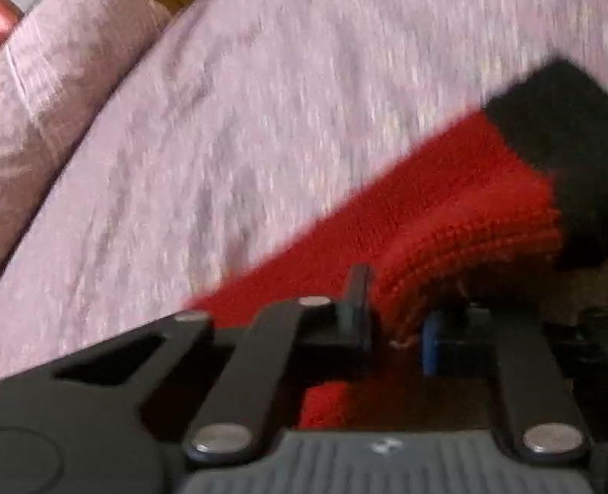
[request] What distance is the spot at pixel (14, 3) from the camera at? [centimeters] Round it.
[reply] It's about 235cm away.
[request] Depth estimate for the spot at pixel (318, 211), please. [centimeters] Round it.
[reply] About 23cm.
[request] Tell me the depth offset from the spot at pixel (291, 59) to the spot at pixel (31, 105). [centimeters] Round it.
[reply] Something like 38cm.
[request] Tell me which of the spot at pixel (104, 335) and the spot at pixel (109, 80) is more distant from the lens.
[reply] The spot at pixel (109, 80).
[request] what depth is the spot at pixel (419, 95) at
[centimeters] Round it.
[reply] I'd say 22cm.
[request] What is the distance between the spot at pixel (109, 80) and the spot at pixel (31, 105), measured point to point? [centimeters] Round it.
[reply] 12cm or so.
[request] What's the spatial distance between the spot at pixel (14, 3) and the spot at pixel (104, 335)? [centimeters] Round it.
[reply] Approximately 270cm.
